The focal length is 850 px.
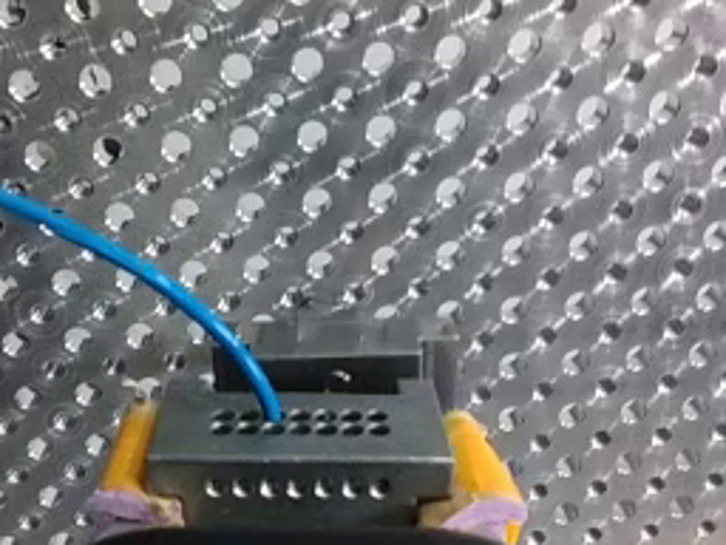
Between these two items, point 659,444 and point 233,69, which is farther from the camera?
point 659,444

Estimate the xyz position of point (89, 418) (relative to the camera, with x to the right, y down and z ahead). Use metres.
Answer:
(-0.093, 0.050, 0.283)

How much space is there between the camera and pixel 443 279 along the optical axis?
274mm

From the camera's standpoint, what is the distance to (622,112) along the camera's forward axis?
25.8 centimetres

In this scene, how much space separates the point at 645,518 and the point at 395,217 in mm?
149

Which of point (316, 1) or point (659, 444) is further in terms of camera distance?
point (659, 444)

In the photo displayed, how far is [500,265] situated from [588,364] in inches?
1.90

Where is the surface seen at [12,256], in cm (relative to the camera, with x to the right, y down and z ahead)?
(-10.9, -0.5, 25.9)

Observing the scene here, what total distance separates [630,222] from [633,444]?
0.08 meters

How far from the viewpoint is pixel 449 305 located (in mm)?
279

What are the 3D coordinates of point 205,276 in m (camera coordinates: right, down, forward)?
(-0.050, 0.001, 0.267)

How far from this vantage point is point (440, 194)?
26.4 cm

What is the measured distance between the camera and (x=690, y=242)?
276 millimetres

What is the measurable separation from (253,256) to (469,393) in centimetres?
8.7

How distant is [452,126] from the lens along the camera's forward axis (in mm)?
256

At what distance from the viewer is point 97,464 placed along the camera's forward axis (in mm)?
291

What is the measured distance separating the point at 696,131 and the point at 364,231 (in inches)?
3.97

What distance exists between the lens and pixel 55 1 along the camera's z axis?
0.23m

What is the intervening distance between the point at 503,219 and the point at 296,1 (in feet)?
0.29

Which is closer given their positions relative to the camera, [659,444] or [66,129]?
[66,129]

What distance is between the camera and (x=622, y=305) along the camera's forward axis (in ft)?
0.93
